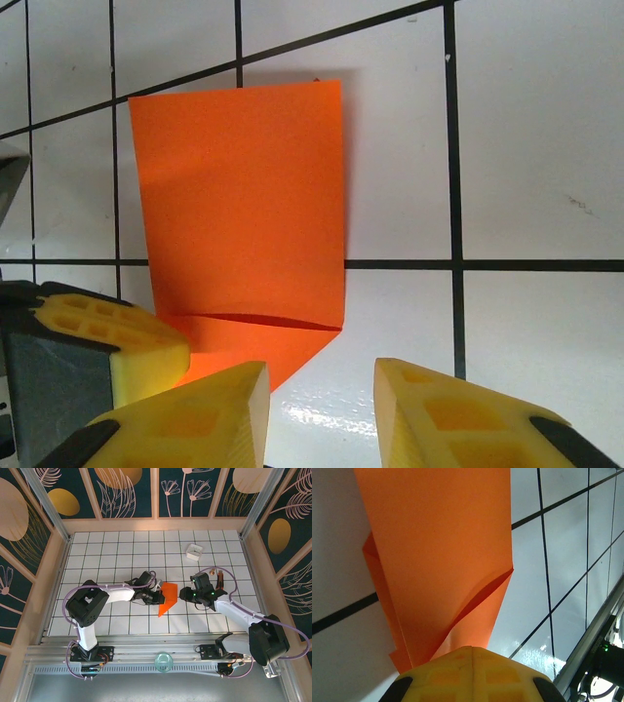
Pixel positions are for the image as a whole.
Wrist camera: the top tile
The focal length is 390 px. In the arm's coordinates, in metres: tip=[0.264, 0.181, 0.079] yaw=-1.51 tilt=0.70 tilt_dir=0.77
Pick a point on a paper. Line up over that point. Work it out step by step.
Paper: pixel (244, 205)
Spot straight below the gripper: (403, 330)
Gap right in the image ≈ -0.071 m
Gap up in the image ≈ 0.054 m
Image right, in the arm's axes = (cos(yaw), sin(yaw)) = (cos(-1.51), sin(-1.51)) = (0.061, -0.998)
Image up, in the arm's axes = (-sin(yaw), cos(yaw)) = (0.998, 0.061)
Move = gap right × image right + gap up × image up = -0.071 × (0.061, -0.998) + 0.054 × (0.998, 0.061) = (0.050, 0.074) m
Target = tip + move = (0.264, 0.181) + (0.050, 0.074) = (0.314, 0.255) m
Distance to move = √(0.050² + 0.074²) = 0.089 m
Lined up before moving (within 0.02 m)? 0.089 ≥ 0.02, so no
